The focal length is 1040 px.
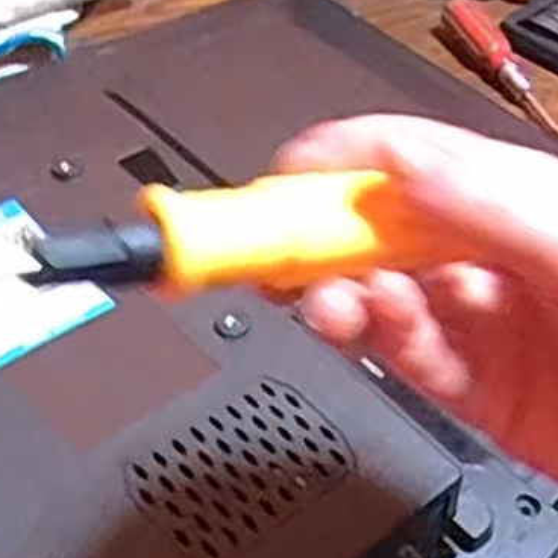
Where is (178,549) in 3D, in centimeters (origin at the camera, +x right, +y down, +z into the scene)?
(-2.7, 7.3, 28.9)

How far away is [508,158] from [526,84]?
368mm

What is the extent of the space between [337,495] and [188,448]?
0.046 metres

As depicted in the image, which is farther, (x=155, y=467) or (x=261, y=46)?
(x=261, y=46)

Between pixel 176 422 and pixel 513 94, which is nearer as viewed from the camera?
pixel 176 422

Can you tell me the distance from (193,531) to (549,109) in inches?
14.71

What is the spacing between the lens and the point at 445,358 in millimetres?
218

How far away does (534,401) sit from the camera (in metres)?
0.226

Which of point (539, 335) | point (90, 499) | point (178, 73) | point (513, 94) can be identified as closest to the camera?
point (539, 335)

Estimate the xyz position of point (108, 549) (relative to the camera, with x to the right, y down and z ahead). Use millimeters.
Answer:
(-45, 72, 285)

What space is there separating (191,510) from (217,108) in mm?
272

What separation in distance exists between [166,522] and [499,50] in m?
0.393

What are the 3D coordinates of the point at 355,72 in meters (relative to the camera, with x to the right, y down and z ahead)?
(0.040, -0.108, 0.537)

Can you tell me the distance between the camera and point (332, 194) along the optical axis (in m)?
0.204

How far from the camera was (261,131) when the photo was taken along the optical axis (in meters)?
0.518

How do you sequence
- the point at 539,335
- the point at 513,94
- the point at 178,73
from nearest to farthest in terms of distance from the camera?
the point at 539,335 < the point at 178,73 < the point at 513,94

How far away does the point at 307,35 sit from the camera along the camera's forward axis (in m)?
0.555

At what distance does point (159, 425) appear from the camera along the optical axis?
12.49 inches

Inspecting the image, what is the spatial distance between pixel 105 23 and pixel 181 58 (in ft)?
0.277

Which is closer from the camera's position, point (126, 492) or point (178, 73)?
point (126, 492)

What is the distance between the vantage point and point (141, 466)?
0.308m

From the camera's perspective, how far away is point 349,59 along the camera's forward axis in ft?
1.785

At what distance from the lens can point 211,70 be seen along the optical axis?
535 mm
